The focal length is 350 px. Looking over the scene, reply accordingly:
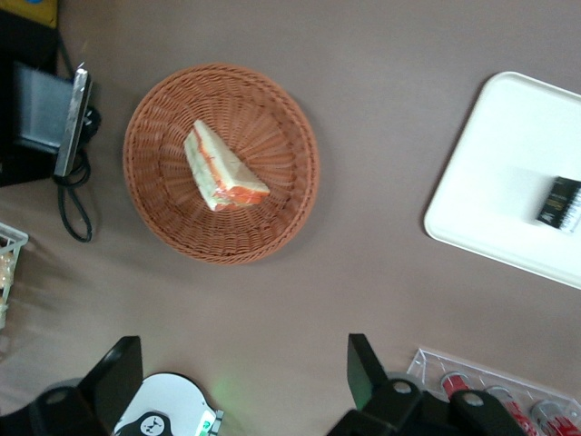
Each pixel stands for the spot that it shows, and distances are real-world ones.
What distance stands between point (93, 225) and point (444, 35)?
64.1 cm

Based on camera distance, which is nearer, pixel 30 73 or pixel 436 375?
pixel 30 73

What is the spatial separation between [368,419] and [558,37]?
617 millimetres

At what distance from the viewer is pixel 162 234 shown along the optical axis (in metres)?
0.556

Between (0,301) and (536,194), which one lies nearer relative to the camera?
(536,194)

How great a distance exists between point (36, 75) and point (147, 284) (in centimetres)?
36.8

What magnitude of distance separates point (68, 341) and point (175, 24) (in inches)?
24.33

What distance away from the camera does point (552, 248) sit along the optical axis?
0.570m

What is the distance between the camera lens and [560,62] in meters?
0.497

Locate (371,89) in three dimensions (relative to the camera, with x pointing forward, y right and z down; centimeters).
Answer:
(52.5, 11.8, -19.9)

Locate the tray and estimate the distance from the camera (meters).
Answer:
[508, 173], 0.542 meters

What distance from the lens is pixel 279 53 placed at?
0.521 m

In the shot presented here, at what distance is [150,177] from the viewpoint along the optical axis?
21.91 inches

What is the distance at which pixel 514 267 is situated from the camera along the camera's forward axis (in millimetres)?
583

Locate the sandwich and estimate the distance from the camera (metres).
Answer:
[223, 170], 0.462 metres

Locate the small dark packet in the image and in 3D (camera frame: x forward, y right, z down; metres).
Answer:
[558,203], at (0.517, 0.393, -0.029)

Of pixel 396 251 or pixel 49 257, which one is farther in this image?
pixel 49 257

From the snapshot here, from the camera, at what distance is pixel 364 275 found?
609 mm

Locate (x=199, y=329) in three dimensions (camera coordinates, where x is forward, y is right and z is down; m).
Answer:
(0.662, -0.177, 0.201)

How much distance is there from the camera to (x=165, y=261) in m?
0.629
